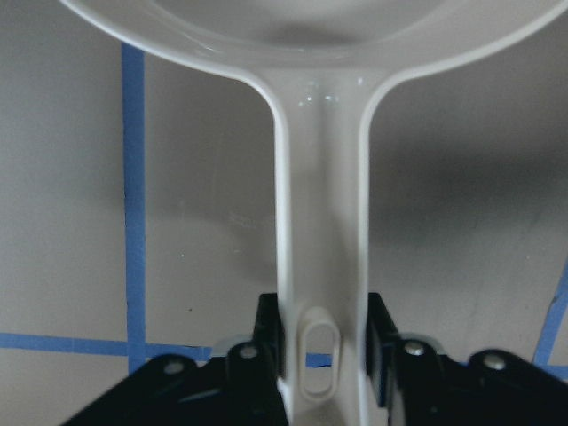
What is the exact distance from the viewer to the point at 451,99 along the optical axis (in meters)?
0.201

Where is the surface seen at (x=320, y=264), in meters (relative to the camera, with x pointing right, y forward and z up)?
(0.011, 0.149, -0.019)

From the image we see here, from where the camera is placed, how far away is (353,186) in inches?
5.59

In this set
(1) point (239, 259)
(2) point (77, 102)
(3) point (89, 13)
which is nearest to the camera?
(3) point (89, 13)

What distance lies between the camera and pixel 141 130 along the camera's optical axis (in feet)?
0.651

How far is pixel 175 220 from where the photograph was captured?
8.39 inches

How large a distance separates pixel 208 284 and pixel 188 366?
0.123 meters

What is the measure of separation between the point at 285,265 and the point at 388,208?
9.4 centimetres

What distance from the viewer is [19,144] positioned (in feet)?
0.647

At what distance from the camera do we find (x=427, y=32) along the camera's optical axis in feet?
0.594

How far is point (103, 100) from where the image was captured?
0.193m

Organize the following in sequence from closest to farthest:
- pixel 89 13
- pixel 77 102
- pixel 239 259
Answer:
pixel 89 13 < pixel 77 102 < pixel 239 259

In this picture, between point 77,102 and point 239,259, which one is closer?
point 77,102

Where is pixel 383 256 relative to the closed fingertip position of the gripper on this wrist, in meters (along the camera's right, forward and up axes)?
(0.039, 0.066, 0.014)

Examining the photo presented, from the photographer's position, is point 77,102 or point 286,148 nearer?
point 286,148

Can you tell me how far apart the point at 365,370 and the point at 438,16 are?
0.494 feet

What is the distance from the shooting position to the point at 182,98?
0.638 ft

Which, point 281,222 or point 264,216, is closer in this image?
point 281,222

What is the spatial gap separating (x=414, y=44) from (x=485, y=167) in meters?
0.077

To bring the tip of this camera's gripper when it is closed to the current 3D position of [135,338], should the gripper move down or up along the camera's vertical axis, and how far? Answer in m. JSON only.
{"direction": "down", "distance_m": 0.033}

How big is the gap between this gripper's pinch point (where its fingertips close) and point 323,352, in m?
0.091

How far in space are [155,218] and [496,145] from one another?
17.7 centimetres

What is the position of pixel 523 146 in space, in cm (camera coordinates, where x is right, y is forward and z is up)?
(11.8, 21.0, 3.3)

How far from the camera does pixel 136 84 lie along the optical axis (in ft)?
0.629

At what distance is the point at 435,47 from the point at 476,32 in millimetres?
15

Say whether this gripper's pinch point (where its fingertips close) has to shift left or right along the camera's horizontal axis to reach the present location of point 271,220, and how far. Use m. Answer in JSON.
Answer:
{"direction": "left", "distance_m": 0.022}

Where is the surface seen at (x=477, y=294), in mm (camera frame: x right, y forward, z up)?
(106, 236, -47)
